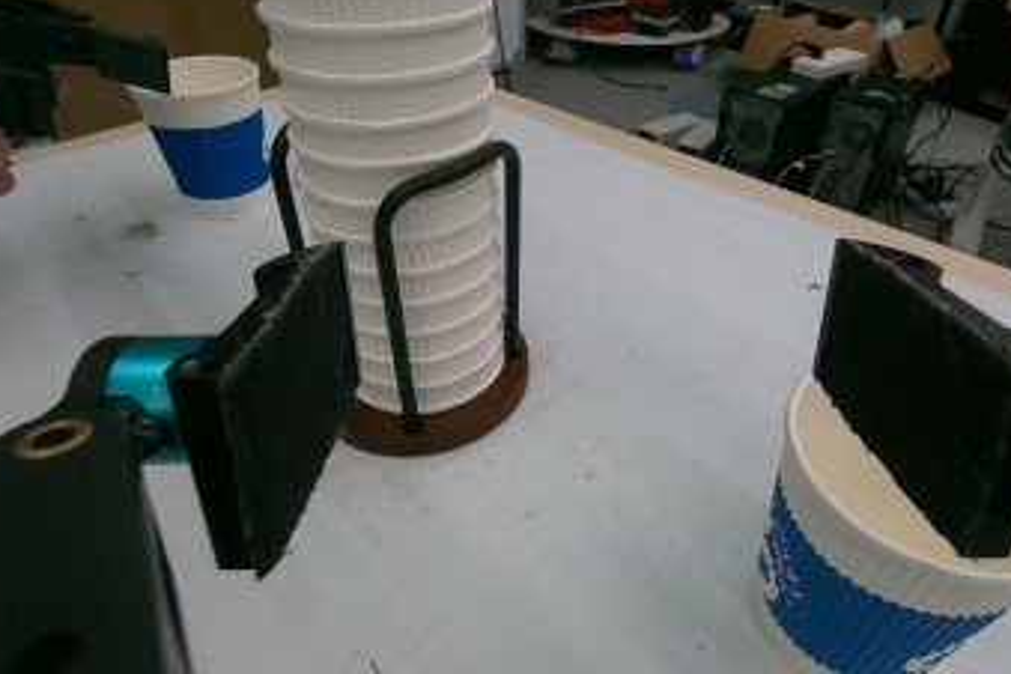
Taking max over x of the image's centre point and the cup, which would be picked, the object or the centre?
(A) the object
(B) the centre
B

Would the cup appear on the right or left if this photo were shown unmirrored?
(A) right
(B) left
B

